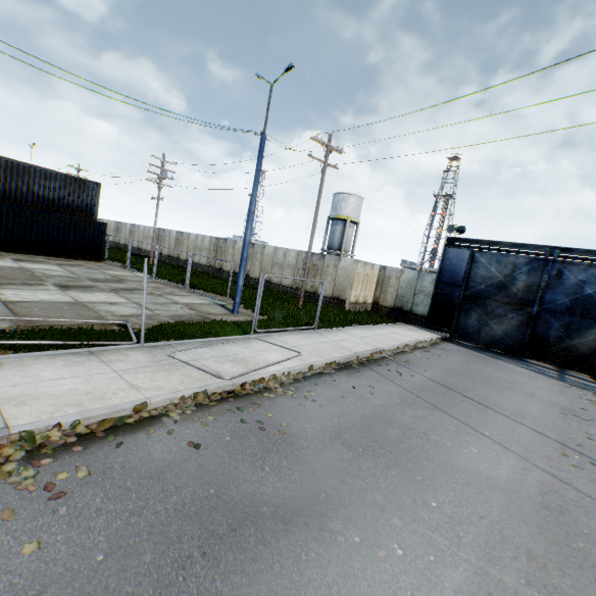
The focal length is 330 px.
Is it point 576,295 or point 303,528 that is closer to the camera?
point 303,528

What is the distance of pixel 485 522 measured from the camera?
14.5 feet

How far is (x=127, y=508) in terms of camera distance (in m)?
3.63

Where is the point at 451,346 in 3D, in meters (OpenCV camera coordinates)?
(8.37, 2.65, 17.64)

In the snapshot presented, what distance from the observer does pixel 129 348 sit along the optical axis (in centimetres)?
799

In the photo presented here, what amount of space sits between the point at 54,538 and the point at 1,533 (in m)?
0.48

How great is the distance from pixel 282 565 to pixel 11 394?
4.82m

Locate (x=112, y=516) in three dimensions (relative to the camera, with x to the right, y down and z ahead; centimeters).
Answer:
(-198, 235, 349)

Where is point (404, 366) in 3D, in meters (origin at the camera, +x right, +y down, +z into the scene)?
(3.85, 2.49, 11.70)

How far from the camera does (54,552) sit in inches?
119

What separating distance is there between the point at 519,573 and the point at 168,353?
7.37m

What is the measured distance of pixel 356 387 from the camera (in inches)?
344

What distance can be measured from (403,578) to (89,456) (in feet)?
13.4

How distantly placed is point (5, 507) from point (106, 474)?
0.94 meters

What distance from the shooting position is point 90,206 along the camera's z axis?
84.7 feet

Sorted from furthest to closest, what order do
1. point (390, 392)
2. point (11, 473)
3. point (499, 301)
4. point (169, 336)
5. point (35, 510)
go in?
point (499, 301) → point (169, 336) → point (390, 392) → point (11, 473) → point (35, 510)

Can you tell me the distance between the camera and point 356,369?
10.3m

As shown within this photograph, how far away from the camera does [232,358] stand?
28.2 feet

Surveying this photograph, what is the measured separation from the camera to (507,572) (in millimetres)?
3677

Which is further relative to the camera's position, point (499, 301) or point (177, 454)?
point (499, 301)

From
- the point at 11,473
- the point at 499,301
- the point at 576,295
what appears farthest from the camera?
the point at 499,301

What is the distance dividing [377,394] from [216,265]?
2468 cm
